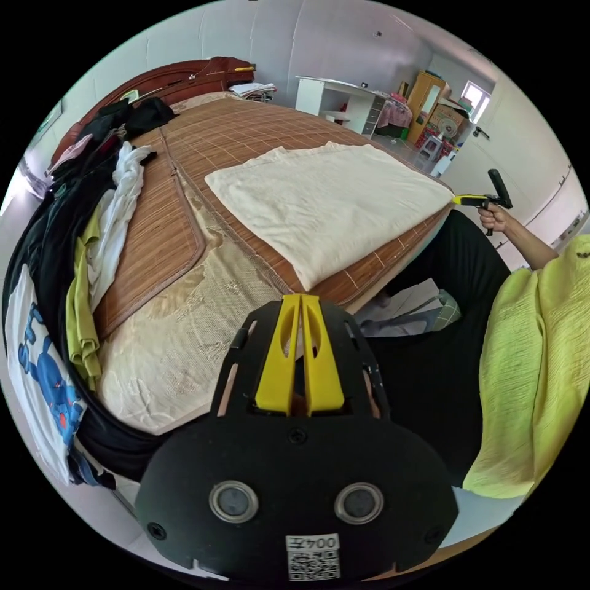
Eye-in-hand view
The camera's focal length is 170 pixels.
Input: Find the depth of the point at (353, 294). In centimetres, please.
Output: 21.0cm
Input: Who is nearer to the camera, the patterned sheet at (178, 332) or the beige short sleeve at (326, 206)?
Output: the patterned sheet
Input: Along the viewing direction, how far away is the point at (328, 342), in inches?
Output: 3.3in
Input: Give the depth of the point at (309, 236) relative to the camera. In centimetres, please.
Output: 23.7cm
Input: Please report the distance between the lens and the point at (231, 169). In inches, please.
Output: 12.7in
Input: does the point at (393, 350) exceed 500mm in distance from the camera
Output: no
